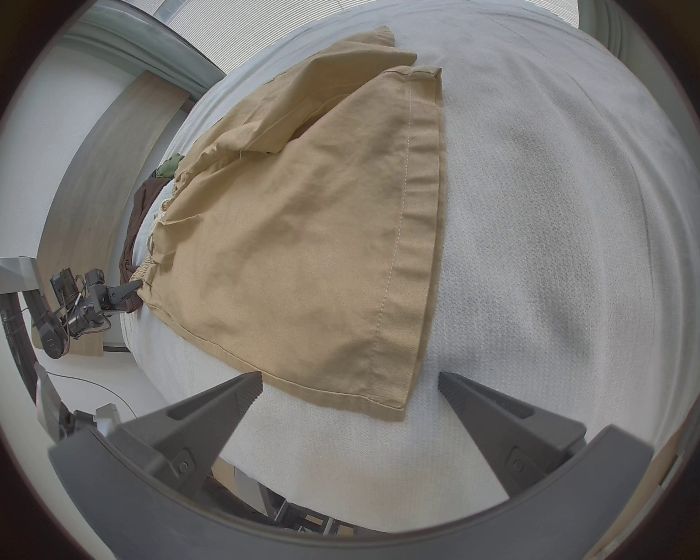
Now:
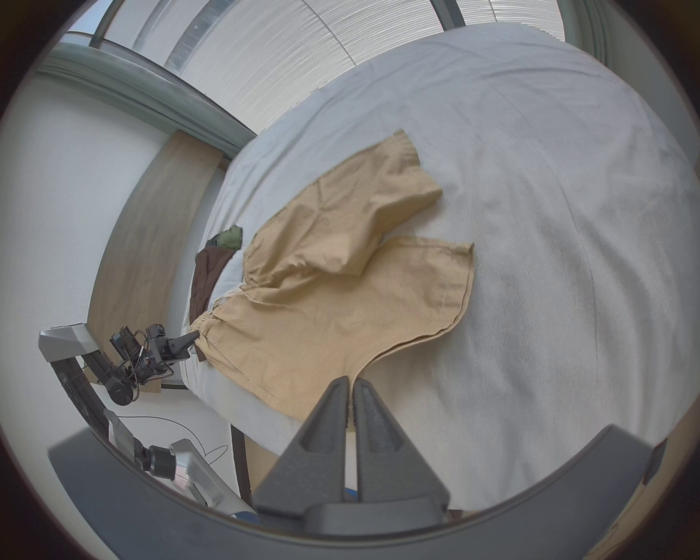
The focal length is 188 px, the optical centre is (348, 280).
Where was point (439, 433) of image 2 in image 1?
[399, 426]
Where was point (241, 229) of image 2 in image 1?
[182, 156]
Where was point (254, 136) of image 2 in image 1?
[224, 76]
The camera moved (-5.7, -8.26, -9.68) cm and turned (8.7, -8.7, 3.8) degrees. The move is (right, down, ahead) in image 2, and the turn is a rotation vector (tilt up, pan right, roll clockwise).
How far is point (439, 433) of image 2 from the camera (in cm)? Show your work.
Same point in image 1: (399, 426)
Lens distortion: too large to triangulate
Depth: about 16.7 cm
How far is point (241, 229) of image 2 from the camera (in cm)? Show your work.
Same point in image 1: (182, 156)
Lens distortion: too large to triangulate
Depth: about 56.7 cm
